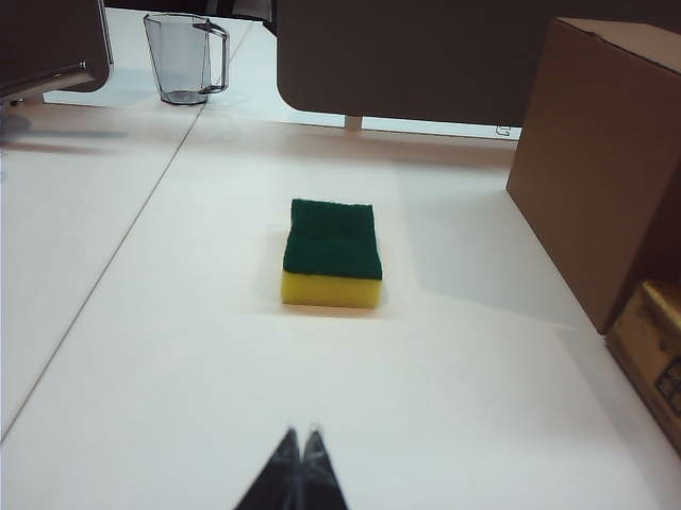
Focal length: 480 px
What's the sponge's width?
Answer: 68 mm
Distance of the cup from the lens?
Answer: 603 mm
